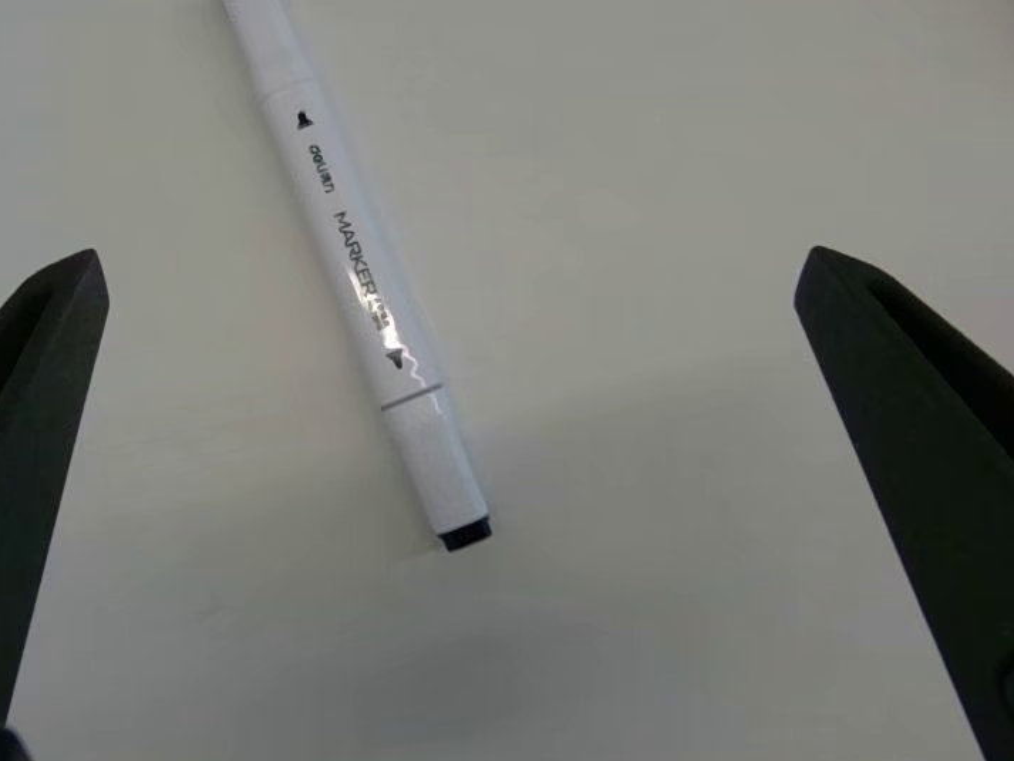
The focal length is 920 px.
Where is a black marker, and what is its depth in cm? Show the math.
Location: (354, 251)
Endpoints: (325, 264), (389, 238)
Size in pixels = sqrt((389 - 325)**2 + (264 - 238)**2) = 69 px
Real size ~ 1.7 cm
Distance from the camera = focal length * real size / size in pixels = 920 * 1.7 / 69 = 22.7 cm
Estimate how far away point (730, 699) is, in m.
0.217
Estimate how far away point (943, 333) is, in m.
0.096
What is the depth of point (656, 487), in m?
0.223
